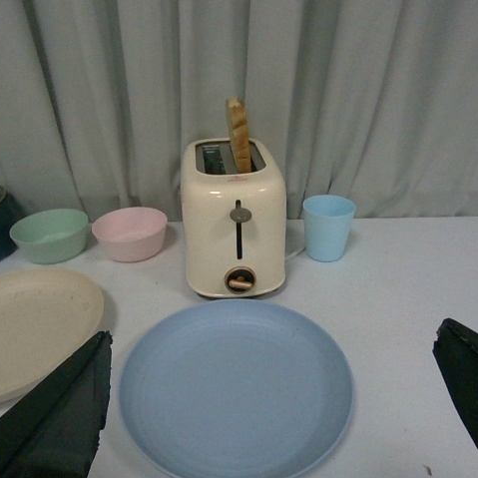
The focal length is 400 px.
Prompt: Find: distance between gripper tips and the blue plate at x=235, y=390. No need to be exact.
Response: It's 315 mm.

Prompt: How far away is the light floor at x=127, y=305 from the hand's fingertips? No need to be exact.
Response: I don't see any light floor in this image.

